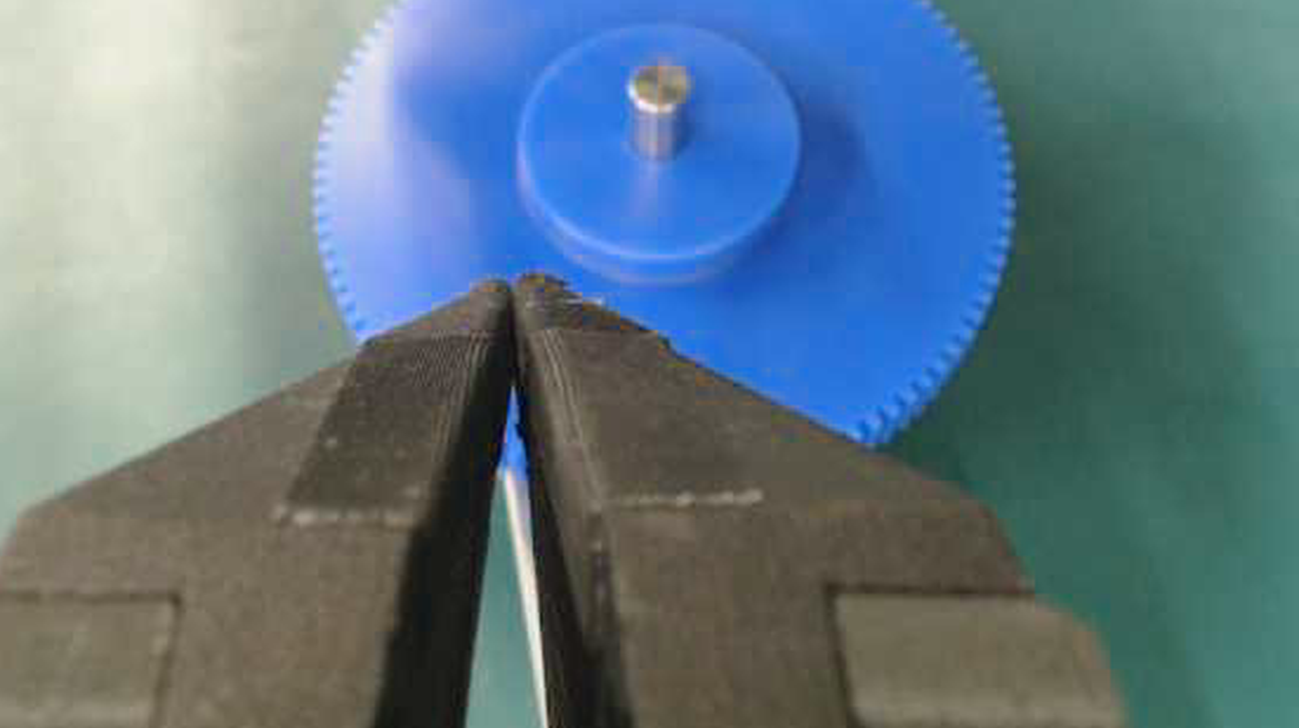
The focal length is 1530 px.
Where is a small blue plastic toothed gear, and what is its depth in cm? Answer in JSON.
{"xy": [814, 248], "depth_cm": 32.4}
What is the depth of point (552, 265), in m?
0.326
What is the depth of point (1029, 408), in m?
0.359
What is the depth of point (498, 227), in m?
0.331
